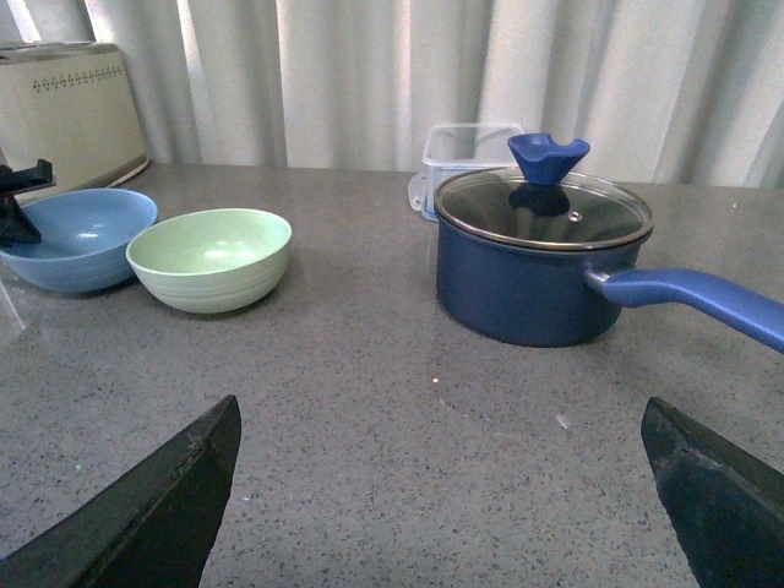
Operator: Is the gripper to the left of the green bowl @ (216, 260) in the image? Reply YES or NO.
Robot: NO
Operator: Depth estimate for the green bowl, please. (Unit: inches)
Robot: 18.6 inches
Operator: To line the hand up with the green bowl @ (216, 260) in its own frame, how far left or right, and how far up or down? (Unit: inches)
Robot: left: 7.1 inches, then down: 5.3 inches
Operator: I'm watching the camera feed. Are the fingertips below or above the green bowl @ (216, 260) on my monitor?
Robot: below
